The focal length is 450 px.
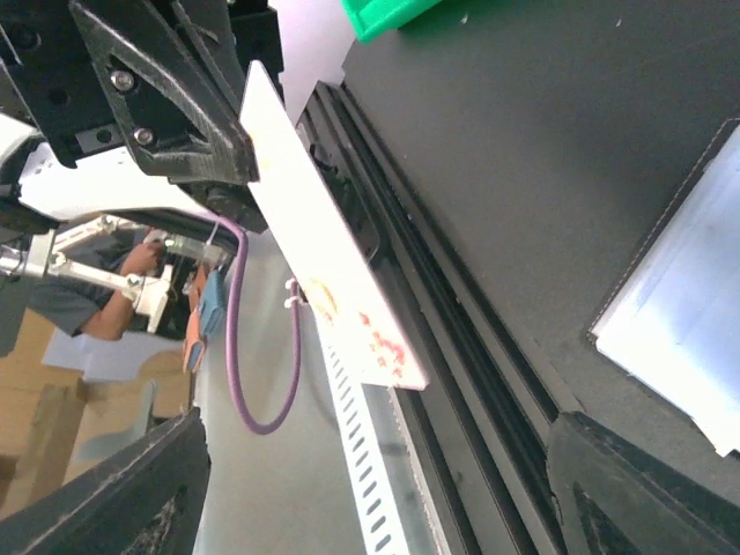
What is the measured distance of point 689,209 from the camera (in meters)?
0.161

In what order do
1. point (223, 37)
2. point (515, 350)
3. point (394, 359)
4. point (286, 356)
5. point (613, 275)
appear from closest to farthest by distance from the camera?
1. point (394, 359)
2. point (223, 37)
3. point (613, 275)
4. point (515, 350)
5. point (286, 356)

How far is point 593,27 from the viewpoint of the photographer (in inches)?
9.35

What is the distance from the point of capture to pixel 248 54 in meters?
0.200

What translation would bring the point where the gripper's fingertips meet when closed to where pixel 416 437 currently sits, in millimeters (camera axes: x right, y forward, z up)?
(28, 170, -60)

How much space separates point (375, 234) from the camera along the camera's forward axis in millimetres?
358

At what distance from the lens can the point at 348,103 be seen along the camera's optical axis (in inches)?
21.85

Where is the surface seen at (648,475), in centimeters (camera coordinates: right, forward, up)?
(4.1, 6.4, -2.8)

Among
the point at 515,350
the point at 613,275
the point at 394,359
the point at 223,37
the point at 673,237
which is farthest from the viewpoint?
the point at 515,350

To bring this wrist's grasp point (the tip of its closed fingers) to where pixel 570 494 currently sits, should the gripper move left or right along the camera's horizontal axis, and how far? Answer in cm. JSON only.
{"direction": "right", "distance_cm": 3.6}

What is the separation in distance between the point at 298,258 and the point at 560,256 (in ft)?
0.457

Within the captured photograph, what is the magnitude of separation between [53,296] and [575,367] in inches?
59.01

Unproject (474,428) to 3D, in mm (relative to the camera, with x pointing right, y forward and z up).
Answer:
(57, 235, -78)

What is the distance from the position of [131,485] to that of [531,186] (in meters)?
0.233

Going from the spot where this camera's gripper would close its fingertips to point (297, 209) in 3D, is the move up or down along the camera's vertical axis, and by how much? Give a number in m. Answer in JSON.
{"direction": "up", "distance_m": 0.052}

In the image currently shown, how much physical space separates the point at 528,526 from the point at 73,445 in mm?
3703

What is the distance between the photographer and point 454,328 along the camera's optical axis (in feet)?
0.891

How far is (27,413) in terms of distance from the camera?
10.044ft

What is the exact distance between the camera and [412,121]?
1.258 feet

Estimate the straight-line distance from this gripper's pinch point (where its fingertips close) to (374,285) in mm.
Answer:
33

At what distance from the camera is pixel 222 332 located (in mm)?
728

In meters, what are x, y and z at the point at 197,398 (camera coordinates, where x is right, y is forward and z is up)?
(-0.285, 0.765, -0.202)

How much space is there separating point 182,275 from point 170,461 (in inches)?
51.30

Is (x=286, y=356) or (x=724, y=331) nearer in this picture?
(x=724, y=331)

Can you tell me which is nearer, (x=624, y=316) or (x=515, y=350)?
(x=624, y=316)

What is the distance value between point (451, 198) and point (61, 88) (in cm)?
22.1

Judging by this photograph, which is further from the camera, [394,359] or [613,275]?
[613,275]
